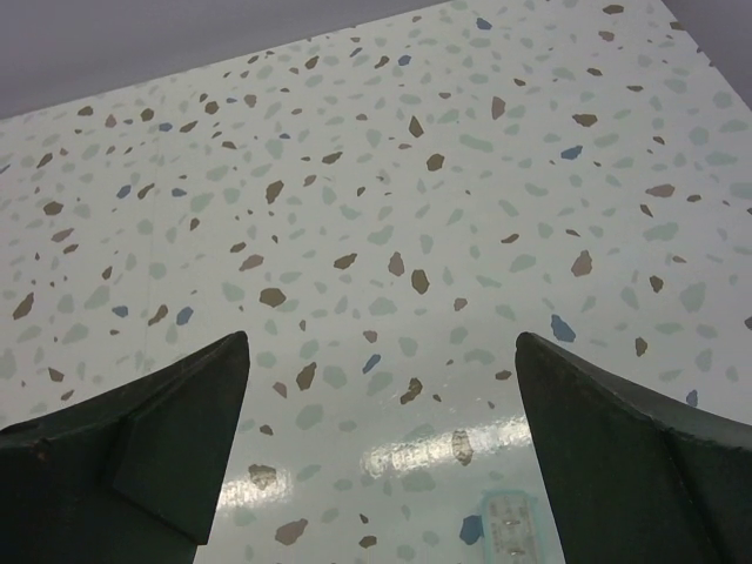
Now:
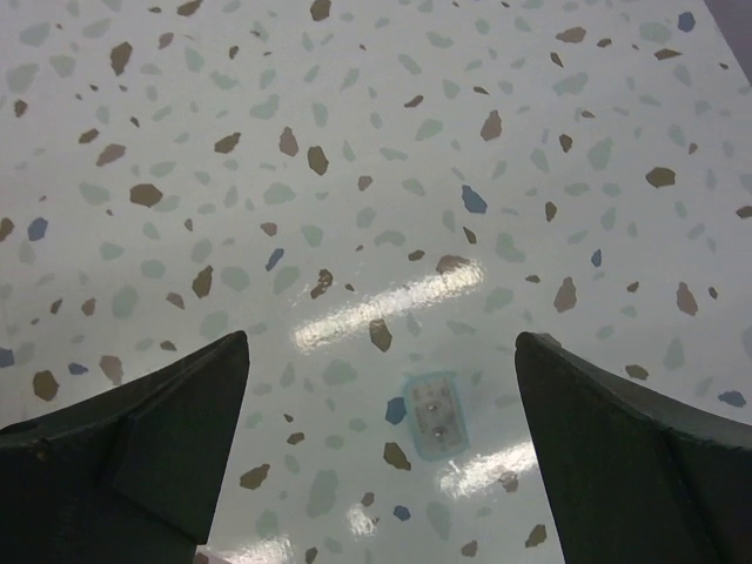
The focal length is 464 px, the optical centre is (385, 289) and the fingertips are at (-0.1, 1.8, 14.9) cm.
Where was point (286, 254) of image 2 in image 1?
[382, 360]
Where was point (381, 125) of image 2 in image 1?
[479, 256]
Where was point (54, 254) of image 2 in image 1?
[192, 338]
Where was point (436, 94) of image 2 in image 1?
[531, 234]
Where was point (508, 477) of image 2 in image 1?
out of view
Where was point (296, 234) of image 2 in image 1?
[393, 343]
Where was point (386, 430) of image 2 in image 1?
[459, 549]
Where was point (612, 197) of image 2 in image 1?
[708, 339]
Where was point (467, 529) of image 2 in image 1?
out of view
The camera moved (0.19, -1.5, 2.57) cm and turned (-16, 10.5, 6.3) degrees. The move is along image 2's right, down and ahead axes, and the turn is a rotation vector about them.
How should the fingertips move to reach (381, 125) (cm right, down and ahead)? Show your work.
In image 1: (479, 256)
Lens distortion: small, but the parallax is too slight for a reliable depth
Depth by eye ≈ 30.4 cm
Right of the camera = (x − centre x) × depth / focal length = (381 − 385) × 30.4 / 464 = -0.3 cm
Down from the camera = (y − centre y) × depth / focal length = (125 − 289) × 30.4 / 464 = -10.7 cm
Offset = (right, down, depth) − fingertips = (-0.3, -10.7, 30.4) − (-0.1, 1.8, 14.9) = (-0.2, -12.5, 15.5) cm
Would the fingertips close on that exact spot? no
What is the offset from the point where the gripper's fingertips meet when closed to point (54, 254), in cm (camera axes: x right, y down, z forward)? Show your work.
In image 1: (192, 338)
Lens distortion: small, but the parallax is too slight for a reliable depth
Depth by eye ≈ 28.9 cm
Right of the camera ≈ -20.9 cm
Down from the camera ≈ -2.2 cm
Offset = (right, down, depth) − fingertips = (-20.9, -2.2, 28.9) − (-0.1, 1.8, 14.9) = (-20.8, -4.0, 14.0) cm
Would the fingertips close on that exact spot? no
